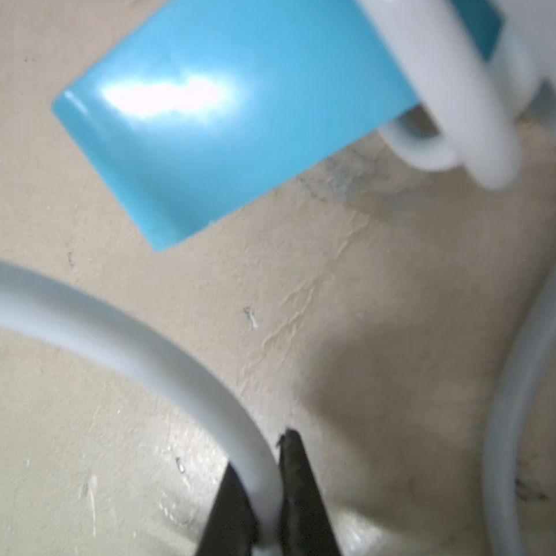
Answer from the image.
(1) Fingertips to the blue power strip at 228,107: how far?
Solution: Approx. 0.078 metres.
